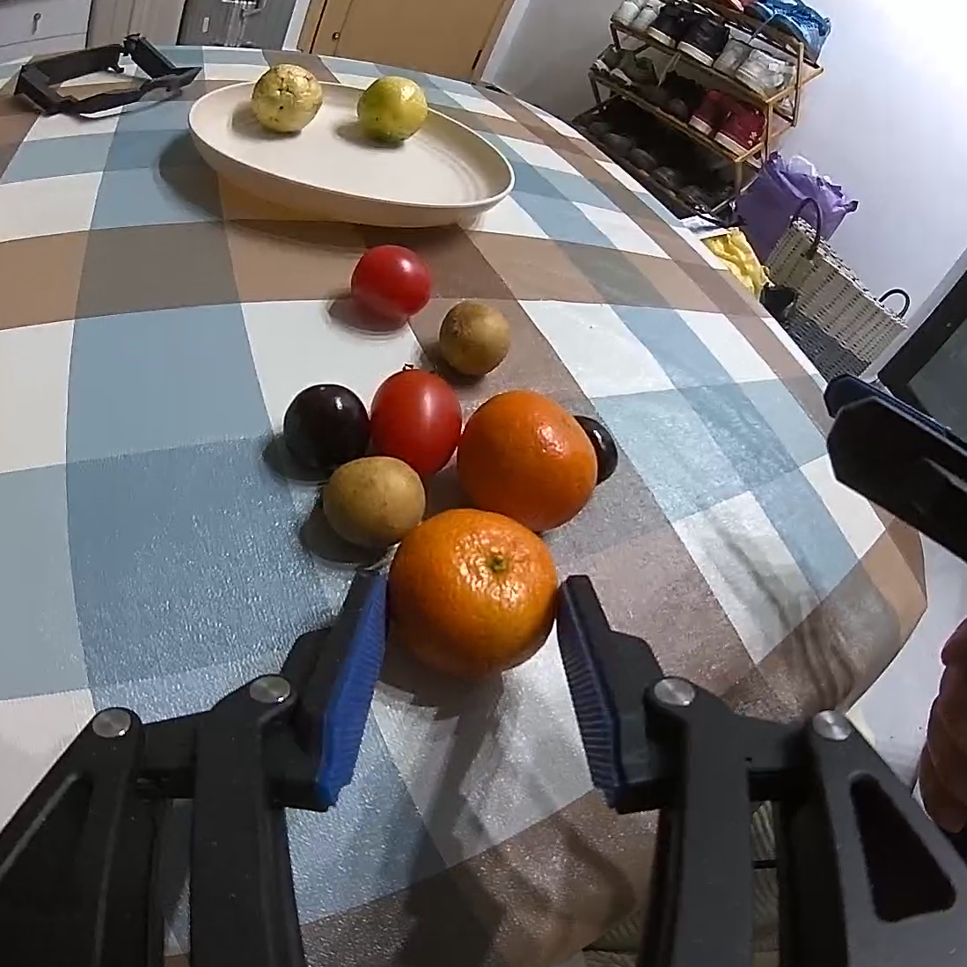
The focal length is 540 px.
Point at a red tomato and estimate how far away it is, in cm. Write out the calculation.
Position in the image: (415, 413)
Edges: (374, 396), (458, 440)
Size in pixels = √((458 − 374)² + (440 − 396)²) = 95 px
True size ≈ 2.8 cm
Depth = focal length × true size / size in pixels = 540 × 2.8 / 95 = 15.9 cm
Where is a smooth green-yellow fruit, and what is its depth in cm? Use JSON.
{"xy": [391, 107], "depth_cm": 30.0}
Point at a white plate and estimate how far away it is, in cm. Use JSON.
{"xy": [444, 175], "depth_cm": 32.5}
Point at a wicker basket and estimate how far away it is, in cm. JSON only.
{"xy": [802, 262], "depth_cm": 94.9}
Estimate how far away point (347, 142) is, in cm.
31.2
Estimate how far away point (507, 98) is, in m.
0.59
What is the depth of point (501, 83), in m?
2.30
